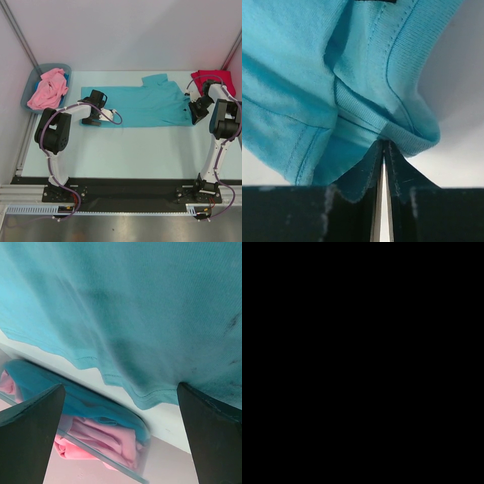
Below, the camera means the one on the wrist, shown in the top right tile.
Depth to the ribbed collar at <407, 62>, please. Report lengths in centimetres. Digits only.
11
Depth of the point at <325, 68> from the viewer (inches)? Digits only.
5
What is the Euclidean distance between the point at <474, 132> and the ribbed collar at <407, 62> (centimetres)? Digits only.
5
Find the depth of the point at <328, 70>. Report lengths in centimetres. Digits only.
14
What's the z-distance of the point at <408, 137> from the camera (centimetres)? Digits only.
15
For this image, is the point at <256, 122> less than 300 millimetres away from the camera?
yes
